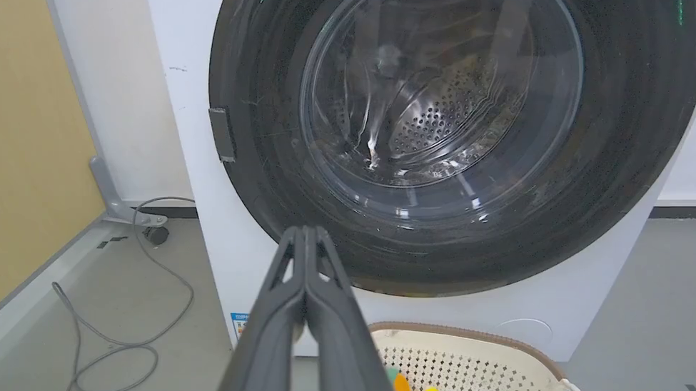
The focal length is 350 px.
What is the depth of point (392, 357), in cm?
58.4
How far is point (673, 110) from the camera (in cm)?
33.1
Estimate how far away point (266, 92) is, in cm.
38.8
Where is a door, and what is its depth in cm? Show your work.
Pixel: (630, 147)
Edge pixels: (213, 132), (684, 132)
Span in the image = 684 - 213 = 471 px
True span ≈ 49.6 cm
Depth = focal length * true span / span in the image = 350 * 49.6 / 471 = 36.9 cm
